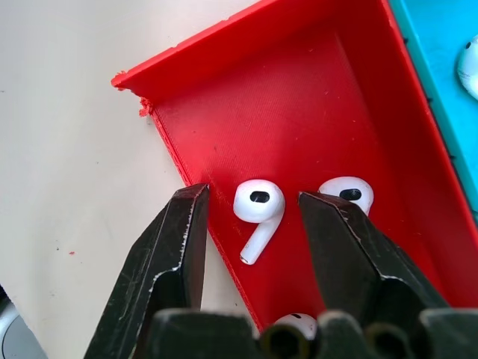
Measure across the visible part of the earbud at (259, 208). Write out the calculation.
Actual span ≈ 2.7 cm
Edge pixels: (259, 179), (259, 254)
Span in the image = 254 - 179 = 75 px
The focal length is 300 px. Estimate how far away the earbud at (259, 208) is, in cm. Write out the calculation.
Distance from the camera = focal length * actual span / span in the image = 300 * 2.7 / 75 = 10.8 cm
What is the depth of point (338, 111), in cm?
10.7
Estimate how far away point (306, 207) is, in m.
0.10
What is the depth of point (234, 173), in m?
0.11
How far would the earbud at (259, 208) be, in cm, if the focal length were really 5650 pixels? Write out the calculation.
Distance from the camera = focal length * actual span / span in the image = 5650 * 2.7 / 75 = 203.4 cm
